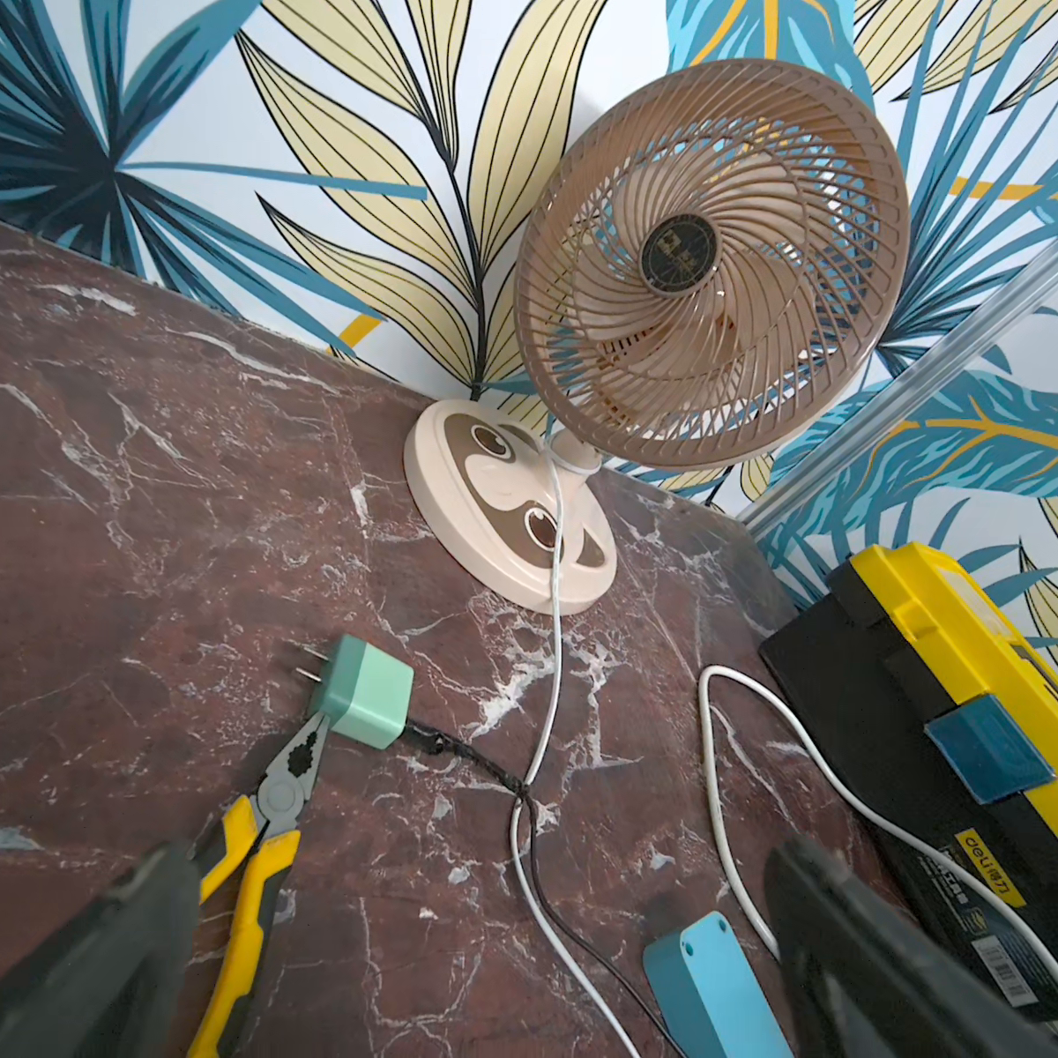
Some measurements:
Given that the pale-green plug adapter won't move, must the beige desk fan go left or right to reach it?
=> left
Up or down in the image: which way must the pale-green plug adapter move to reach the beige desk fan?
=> up
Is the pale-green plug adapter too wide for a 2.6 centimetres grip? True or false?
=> true
